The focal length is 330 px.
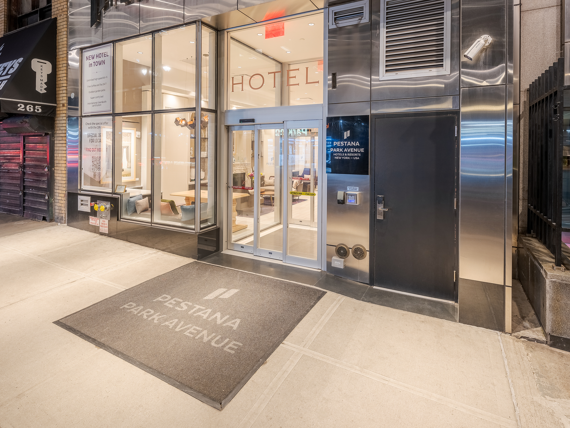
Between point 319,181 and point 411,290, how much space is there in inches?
85.8

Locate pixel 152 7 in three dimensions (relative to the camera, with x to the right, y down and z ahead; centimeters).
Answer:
(-260, -408, 664)

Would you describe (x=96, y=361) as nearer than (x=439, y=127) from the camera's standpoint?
Yes

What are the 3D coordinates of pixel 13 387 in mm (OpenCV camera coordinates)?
(-2240, 1430, 2819)

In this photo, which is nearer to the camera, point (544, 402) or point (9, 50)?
point (544, 402)

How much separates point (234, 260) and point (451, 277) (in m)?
3.68

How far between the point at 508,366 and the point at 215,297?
3.43 m

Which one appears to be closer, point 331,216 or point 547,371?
point 547,371

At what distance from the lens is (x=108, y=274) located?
17.8 ft

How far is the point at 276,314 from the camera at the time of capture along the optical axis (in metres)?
4.05

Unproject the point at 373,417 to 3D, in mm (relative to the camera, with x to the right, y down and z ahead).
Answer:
(670, 1529, 2453)

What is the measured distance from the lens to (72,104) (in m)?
8.24

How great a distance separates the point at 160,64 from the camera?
22.3ft

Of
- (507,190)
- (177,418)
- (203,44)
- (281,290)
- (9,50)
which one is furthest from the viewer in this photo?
(9,50)

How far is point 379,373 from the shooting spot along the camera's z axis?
2.95 metres

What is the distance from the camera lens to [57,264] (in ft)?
19.1

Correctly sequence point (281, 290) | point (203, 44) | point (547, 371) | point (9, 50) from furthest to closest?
point (9, 50)
point (203, 44)
point (281, 290)
point (547, 371)

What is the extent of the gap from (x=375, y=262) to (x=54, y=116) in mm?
8812

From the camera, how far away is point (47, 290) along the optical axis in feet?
15.7

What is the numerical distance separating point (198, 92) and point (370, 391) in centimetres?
555

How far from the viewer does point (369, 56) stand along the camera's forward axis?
15.4 feet

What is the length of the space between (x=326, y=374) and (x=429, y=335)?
1.37 metres

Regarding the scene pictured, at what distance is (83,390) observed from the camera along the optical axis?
9.12 ft
